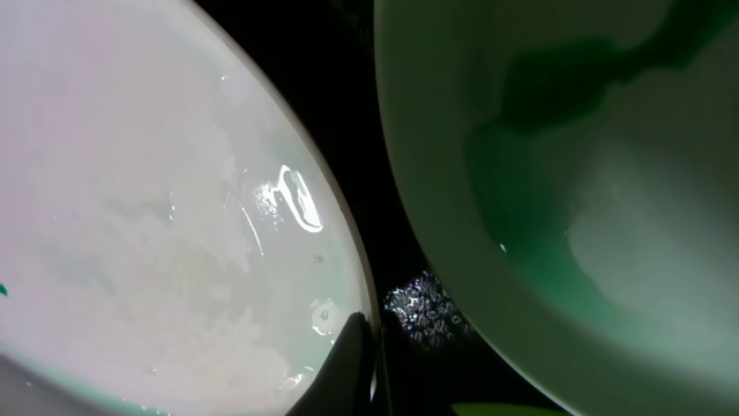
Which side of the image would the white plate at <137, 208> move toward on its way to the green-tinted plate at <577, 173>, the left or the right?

Right

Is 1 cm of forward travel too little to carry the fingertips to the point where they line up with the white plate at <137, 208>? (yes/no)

Yes

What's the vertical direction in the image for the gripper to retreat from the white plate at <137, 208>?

Down

